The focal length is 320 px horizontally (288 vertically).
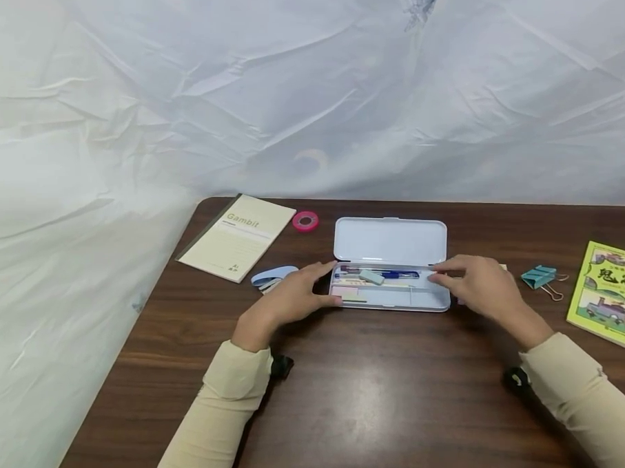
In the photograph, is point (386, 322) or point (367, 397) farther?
point (386, 322)

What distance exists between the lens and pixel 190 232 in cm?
68.5

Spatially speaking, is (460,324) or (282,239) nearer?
(460,324)

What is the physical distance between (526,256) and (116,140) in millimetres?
699

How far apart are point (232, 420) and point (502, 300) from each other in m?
0.368

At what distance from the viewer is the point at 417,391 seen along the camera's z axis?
0.435m

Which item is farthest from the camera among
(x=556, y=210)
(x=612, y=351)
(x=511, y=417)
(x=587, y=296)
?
(x=556, y=210)

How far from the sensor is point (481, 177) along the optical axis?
0.600 m

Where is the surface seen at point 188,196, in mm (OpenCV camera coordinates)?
(-252, -86, 694)

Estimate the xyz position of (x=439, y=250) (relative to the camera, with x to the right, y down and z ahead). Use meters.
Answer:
(0.228, 0.034, 0.550)

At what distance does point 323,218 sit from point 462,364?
0.402 metres

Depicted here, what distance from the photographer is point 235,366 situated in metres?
0.401

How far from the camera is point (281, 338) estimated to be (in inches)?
20.41

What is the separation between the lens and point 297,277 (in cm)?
48.3

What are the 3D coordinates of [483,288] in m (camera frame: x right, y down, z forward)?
(0.229, 0.081, 0.401)

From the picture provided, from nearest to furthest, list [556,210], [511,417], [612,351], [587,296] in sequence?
[511,417] < [612,351] < [587,296] < [556,210]

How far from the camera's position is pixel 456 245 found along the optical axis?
573mm

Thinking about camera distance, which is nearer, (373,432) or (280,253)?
(373,432)

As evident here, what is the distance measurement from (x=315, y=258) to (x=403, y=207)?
248 mm

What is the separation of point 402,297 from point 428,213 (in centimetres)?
24.8

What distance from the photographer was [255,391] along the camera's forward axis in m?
0.402

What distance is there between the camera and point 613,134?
0.468m

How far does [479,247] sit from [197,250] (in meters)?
0.533
